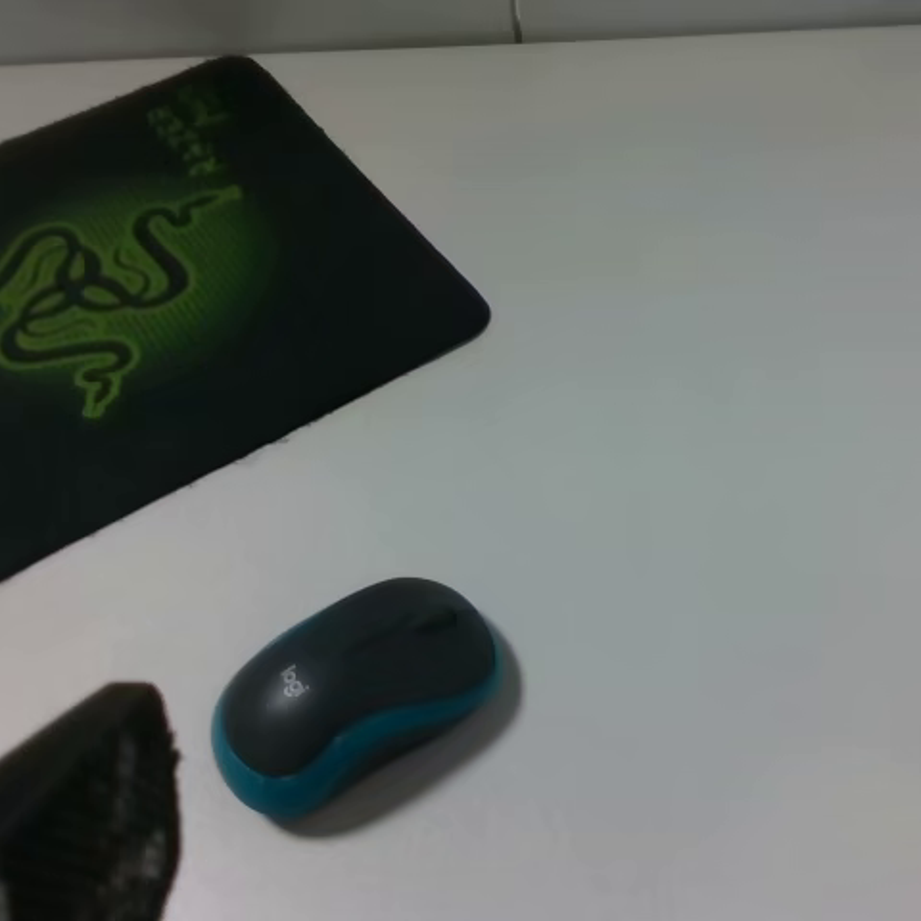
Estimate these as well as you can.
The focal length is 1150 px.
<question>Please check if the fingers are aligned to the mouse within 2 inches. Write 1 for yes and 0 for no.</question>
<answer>0</answer>
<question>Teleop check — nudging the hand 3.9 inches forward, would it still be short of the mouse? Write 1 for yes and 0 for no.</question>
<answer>1</answer>
